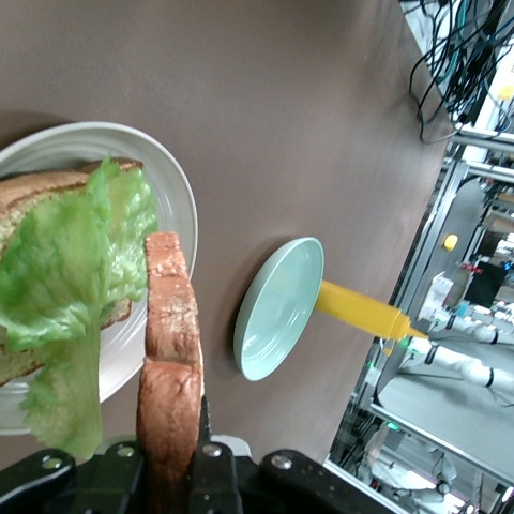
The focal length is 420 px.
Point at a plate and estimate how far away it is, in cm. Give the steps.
Pixel: (278, 302)
Edge pixels: (243, 374), (311, 238)
Size in pixels = sqrt((311 - 243)**2 + (374 - 238)**2) = 152 px
True size ~ 18.9 cm
Depth = focal length * true size / size in pixels = 420 * 18.9 / 152 = 52.2 cm
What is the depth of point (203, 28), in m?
0.285
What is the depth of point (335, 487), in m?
0.099
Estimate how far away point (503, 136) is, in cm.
117.3
